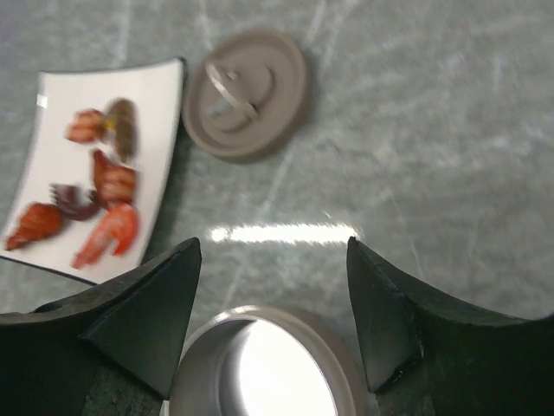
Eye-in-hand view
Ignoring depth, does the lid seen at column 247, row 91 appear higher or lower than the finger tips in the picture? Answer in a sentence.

In the picture, the lid seen at column 247, row 91 appears higher than the finger tips.

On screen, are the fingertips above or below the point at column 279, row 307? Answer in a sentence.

In the image, the fingertips are above the point at column 279, row 307.

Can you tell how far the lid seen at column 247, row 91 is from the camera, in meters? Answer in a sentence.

In camera coordinates, the lid seen at column 247, row 91 has a depth of 0.279 m.

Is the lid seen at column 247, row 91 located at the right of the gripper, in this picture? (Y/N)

N

